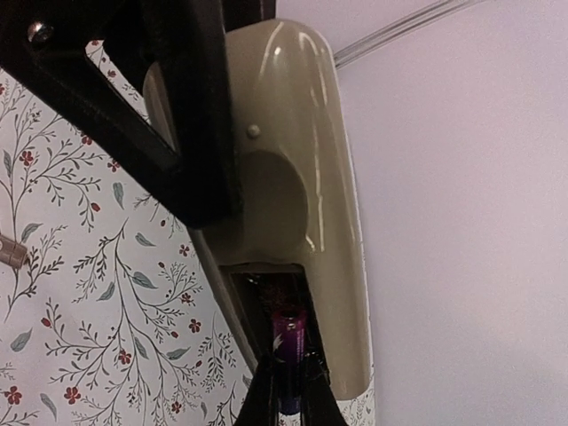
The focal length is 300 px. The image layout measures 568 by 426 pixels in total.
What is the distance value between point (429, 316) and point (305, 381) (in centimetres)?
58.7

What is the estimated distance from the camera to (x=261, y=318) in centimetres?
8.7

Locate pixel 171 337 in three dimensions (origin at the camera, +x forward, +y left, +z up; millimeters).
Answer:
(311, 131, -146)

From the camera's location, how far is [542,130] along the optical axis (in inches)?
16.66

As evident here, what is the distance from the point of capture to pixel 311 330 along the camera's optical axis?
0.089 metres

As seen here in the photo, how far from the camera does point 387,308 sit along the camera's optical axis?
621 millimetres

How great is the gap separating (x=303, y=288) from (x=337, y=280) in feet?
0.034

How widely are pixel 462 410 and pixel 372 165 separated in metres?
0.594

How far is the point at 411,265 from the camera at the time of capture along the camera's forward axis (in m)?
0.597

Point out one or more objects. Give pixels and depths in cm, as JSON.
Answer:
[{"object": "remote control", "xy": [303, 160], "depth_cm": 6.2}]

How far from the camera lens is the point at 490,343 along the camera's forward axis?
45.6 centimetres

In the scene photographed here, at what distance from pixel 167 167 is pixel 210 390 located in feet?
1.177

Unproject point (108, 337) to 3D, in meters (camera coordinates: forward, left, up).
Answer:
(0.259, 0.183, -0.131)

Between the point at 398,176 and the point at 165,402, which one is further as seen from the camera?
the point at 398,176

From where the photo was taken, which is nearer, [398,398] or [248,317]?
[248,317]

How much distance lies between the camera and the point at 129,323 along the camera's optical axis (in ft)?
0.917

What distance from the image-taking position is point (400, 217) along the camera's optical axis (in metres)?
0.626

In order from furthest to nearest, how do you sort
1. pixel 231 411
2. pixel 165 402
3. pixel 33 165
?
pixel 231 411
pixel 165 402
pixel 33 165
